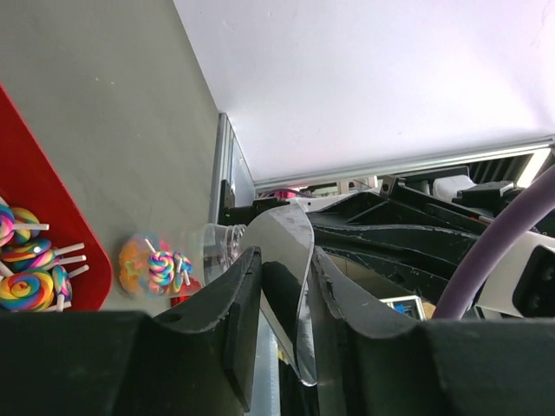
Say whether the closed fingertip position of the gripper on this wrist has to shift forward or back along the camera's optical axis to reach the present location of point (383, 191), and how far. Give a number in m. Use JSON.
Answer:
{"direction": "forward", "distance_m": 0.123}

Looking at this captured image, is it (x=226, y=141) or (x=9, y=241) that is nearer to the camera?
(x=9, y=241)

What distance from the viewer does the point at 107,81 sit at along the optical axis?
371mm

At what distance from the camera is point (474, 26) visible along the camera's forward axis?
2.325 ft

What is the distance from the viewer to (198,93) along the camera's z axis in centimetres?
68.8

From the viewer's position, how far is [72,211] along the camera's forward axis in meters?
0.217

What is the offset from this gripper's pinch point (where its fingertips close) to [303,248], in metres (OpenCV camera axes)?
(0.008, -0.003, -0.012)

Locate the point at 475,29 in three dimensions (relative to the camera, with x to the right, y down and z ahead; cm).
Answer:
(41.4, -38.2, 71.6)

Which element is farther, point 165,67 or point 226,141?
point 226,141

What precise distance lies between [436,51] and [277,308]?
81.2 centimetres

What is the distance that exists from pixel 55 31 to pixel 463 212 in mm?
375

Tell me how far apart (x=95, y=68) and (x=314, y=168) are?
0.764 m

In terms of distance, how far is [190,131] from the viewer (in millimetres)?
611

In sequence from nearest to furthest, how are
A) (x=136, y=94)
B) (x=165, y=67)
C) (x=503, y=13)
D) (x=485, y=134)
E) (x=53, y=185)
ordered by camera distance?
1. (x=53, y=185)
2. (x=136, y=94)
3. (x=165, y=67)
4. (x=503, y=13)
5. (x=485, y=134)

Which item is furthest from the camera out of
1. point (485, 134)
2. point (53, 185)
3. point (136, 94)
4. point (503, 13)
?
point (485, 134)

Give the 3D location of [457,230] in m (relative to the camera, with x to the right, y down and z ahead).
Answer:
(0.116, 0.014, 0.222)

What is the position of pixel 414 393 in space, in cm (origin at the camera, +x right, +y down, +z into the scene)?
(1.4, 2.0, 3.6)

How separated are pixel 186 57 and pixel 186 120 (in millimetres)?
145

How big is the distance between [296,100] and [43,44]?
2.032 feet

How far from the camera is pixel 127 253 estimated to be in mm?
339

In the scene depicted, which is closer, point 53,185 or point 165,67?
point 53,185

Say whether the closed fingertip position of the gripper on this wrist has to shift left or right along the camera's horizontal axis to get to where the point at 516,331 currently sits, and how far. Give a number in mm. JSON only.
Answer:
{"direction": "right", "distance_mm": 22}

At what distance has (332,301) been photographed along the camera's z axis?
8.5cm

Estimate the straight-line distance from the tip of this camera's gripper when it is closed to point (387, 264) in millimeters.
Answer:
109

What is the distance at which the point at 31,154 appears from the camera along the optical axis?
19.5 centimetres

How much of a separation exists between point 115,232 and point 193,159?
28.6 centimetres

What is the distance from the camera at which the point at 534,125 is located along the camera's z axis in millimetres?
948
